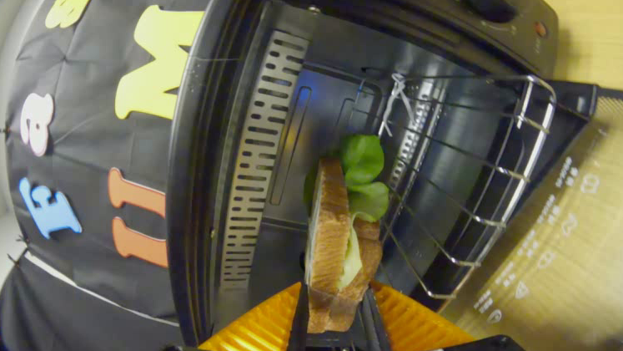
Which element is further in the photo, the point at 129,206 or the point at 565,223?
the point at 129,206

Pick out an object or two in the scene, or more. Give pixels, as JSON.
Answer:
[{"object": "sandwich", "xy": [339, 248]}, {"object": "open toaster oven", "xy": [376, 106]}]

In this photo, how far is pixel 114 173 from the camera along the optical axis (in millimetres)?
669

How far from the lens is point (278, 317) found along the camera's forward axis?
0.10 m

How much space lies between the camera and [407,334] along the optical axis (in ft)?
0.28

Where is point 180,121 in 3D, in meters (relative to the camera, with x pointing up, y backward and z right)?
(0.024, -0.097, -0.052)

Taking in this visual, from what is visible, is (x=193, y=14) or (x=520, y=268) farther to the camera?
(x=193, y=14)

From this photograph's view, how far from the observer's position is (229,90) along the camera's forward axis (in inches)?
3.97

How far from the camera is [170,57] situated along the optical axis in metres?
0.57

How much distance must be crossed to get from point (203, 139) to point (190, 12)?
26.73 inches

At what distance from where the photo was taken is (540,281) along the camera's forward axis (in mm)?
108

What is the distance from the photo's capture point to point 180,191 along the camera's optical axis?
0.355 ft

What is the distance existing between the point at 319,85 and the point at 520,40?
0.852 ft

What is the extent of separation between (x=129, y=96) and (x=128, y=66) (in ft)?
0.35

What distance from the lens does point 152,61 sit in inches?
22.68

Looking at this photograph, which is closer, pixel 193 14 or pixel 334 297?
pixel 334 297

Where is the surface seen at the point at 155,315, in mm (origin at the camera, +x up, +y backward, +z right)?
(-602, -793, -617)

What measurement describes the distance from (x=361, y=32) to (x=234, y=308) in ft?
0.78
